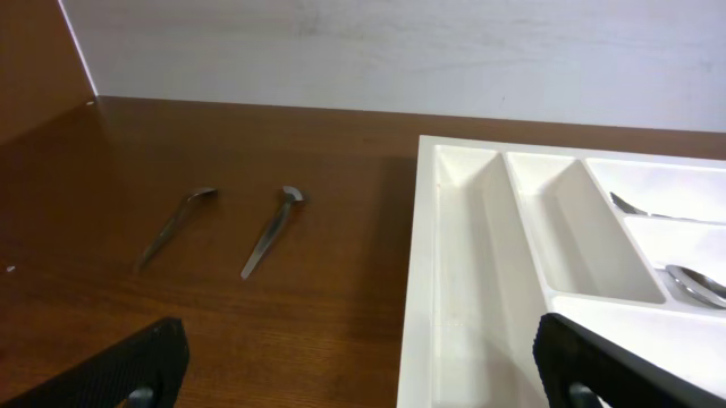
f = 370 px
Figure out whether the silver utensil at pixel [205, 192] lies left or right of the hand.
left
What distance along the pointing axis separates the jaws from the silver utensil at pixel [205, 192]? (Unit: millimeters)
311 mm
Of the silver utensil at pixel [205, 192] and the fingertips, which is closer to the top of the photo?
the silver utensil at pixel [205, 192]
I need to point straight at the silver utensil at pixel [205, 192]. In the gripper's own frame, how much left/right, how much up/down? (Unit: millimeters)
left: 181 mm, down: 99 mm
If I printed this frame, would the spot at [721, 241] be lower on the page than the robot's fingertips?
no
